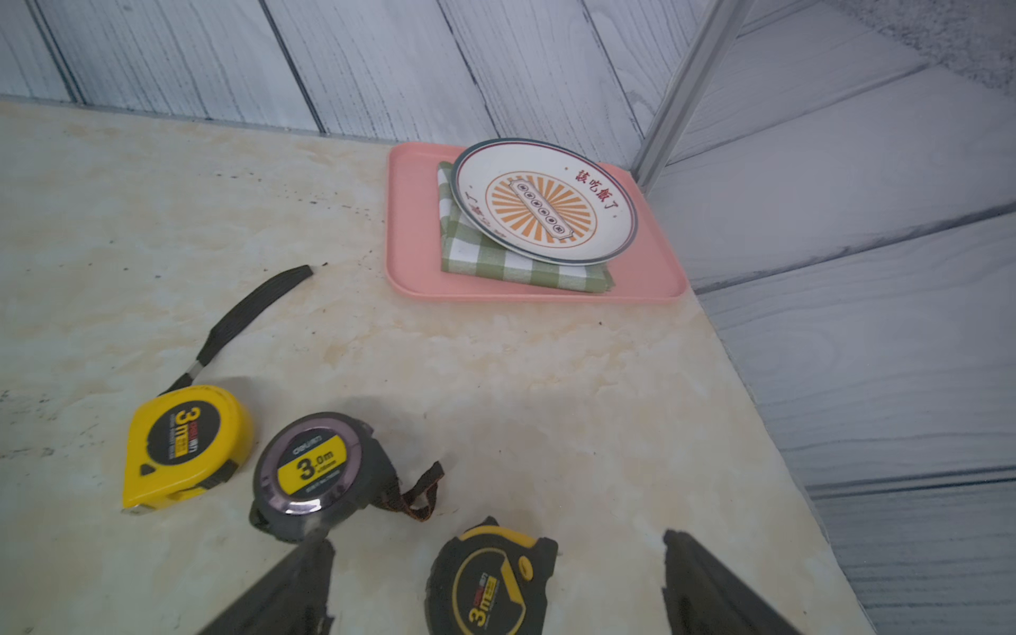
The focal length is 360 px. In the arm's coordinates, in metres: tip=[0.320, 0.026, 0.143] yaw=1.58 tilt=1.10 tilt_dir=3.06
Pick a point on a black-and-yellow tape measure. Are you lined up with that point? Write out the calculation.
Black-and-yellow tape measure: at (490, 583)
Where the gripper would land if lowered straight down: (465, 574)
Error right in the picture ≈ 0.012 m
Error up in the picture ≈ -0.003 m
Picture right, in the arm's axes = (cos(yaw), sin(yaw)) = (cos(1.58), sin(1.58)) = (-0.009, 1.000)
Picture up, in the arm's axes = (-sin(yaw), cos(yaw)) = (-1.000, -0.009)
Move = error right × picture right + error up × picture up = 0.012 × (-0.009, 1.000) + (-0.003) × (-1.000, -0.009) = (0.003, 0.012) m
New position = tip + move = (0.320, 0.026) + (0.003, 0.012) = (0.323, 0.038) m
Length of the move = √(0.003² + 0.012²) = 0.012 m
Lined up (within 0.02 m)? 0.012 < 0.02, so yes
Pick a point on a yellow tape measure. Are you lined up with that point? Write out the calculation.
Yellow tape measure: at (187, 445)
Where the gripper would land if lowered straight down: (465, 574)
Error right in the picture ≈ -0.155 m
Error up in the picture ≈ 0.053 m
Picture right, in the arm's axes = (cos(yaw), sin(yaw)) = (cos(1.58), sin(1.58)) = (-0.009, 1.000)
Picture up, in the arm's axes = (-sin(yaw), cos(yaw)) = (-1.000, -0.009)
Move = error right × picture right + error up × picture up = -0.155 × (-0.009, 1.000) + 0.053 × (-1.000, -0.009) = (-0.052, -0.155) m
New position = tip + move = (0.320, 0.026) + (-0.052, -0.155) = (0.268, -0.129) m
Length of the move = √((-0.052)² + (-0.155)²) = 0.163 m
Lined up (within 0.02 m)? 0.163 ≥ 0.02, so no
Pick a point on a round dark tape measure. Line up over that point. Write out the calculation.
Round dark tape measure: at (318, 473)
Where the gripper would land if lowered straight down: (465, 574)
Error right in the picture ≈ -0.079 m
Error up in the picture ≈ 0.039 m
Picture right, in the arm's axes = (cos(yaw), sin(yaw)) = (cos(1.58), sin(1.58)) = (-0.009, 1.000)
Picture up, in the arm's axes = (-sin(yaw), cos(yaw)) = (-1.000, -0.009)
Move = error right × picture right + error up × picture up = -0.079 × (-0.009, 1.000) + 0.039 × (-1.000, -0.009) = (-0.038, -0.079) m
New position = tip + move = (0.320, 0.026) + (-0.038, -0.079) = (0.282, -0.053) m
Length of the move = √((-0.038)² + (-0.079)²) = 0.088 m
Lined up to begin with (within 0.02 m)? 0.088 ≥ 0.02, so no
